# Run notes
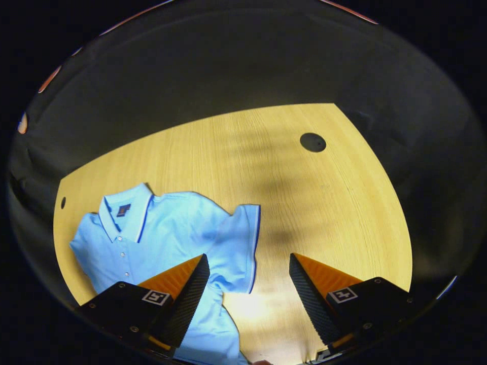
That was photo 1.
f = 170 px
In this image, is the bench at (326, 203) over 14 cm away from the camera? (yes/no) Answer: yes
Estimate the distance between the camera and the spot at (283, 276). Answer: 17.8 cm
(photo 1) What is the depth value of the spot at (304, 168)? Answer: 25.7 cm
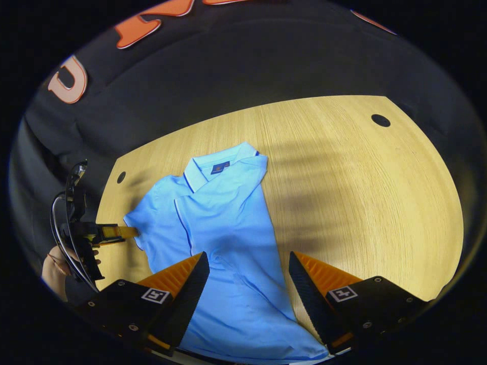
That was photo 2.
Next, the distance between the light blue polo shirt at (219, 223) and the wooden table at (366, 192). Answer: 25.8 cm
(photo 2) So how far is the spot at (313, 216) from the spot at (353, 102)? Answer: 39.8 cm
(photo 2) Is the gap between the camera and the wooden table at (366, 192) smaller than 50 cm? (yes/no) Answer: yes
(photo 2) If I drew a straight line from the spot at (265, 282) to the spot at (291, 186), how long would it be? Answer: 18.0 cm
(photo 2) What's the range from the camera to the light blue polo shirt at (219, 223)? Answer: 26.8 cm
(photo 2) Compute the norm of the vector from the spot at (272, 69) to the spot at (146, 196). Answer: 49.3 cm
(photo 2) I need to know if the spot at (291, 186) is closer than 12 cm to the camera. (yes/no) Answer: no
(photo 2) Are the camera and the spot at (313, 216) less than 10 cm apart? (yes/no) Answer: no
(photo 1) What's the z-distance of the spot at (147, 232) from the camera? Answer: 23.9 cm
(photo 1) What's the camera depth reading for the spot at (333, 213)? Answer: 21.0 cm
